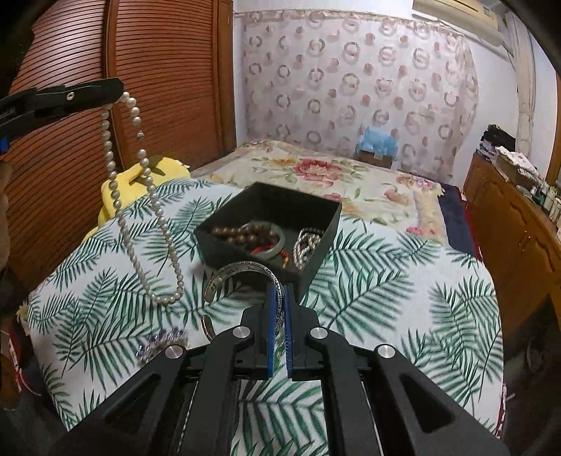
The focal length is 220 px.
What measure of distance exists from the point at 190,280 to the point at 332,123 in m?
2.034

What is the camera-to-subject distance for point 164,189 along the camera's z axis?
423 mm

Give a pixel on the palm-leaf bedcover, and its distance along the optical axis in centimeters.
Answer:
(403,281), 23.2 centimeters

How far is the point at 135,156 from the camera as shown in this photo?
767 millimetres

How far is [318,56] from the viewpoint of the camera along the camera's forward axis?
1.435 meters

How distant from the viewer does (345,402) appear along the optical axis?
1.79 inches

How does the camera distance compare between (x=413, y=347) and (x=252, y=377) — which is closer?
(x=252, y=377)

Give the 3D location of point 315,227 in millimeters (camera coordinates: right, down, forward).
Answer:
(48, -13, 290)

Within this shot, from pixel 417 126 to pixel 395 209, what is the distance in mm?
1285

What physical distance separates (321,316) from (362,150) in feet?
6.085

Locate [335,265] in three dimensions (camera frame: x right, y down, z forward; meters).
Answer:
(0.068, 0.035, 0.257)

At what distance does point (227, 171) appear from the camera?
1041 mm

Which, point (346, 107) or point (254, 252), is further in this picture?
point (346, 107)

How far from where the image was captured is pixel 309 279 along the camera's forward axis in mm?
220

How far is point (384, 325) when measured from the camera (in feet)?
0.626

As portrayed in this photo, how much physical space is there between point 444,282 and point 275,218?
259 mm

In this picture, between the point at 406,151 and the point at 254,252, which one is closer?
the point at 254,252

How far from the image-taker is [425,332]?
177 millimetres
